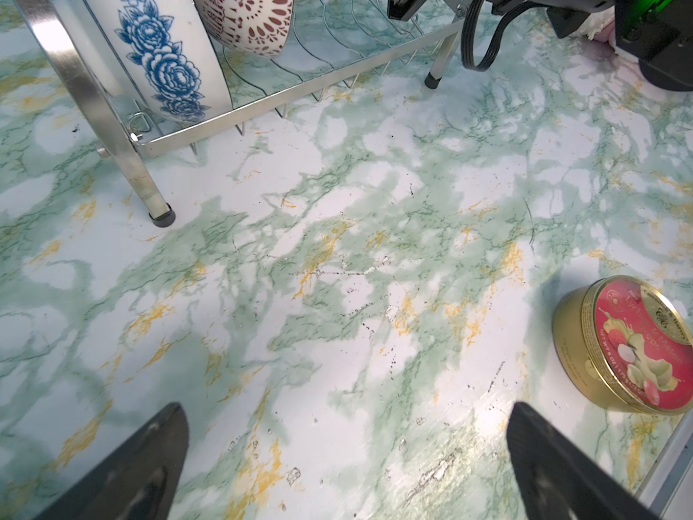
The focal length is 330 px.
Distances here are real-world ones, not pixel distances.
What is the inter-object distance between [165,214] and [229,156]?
7.4 centimetres

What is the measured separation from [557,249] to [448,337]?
15.3 cm

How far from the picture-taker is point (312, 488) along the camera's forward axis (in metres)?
0.219

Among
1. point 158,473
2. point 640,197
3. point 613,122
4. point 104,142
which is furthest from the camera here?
point 613,122

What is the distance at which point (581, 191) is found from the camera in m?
0.367

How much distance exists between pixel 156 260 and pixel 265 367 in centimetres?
10.9

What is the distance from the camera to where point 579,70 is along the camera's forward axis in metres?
0.451

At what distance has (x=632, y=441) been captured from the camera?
28.0 cm

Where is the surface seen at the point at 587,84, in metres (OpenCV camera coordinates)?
(0.333, -0.229, 0.444)

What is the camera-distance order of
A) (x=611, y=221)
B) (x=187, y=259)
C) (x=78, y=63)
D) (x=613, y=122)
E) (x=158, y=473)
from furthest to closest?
(x=613, y=122) → (x=611, y=221) → (x=187, y=259) → (x=78, y=63) → (x=158, y=473)

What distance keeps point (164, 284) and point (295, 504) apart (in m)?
0.160

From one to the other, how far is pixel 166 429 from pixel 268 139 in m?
0.255

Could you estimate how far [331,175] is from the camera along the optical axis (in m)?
0.299

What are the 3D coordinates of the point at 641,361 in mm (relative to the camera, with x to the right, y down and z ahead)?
(223, 71, 259)

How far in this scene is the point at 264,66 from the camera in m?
0.323

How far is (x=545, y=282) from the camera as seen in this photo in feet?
1.031

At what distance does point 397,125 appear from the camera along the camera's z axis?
0.339 metres

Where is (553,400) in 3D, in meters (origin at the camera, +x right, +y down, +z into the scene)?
(0.166, 0.104, 0.277)

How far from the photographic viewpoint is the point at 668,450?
11.24 inches

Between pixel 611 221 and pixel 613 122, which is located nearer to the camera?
pixel 611 221

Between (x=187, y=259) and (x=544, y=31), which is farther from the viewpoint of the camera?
(x=544, y=31)

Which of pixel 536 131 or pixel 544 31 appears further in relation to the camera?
pixel 544 31

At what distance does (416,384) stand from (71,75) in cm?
26.5
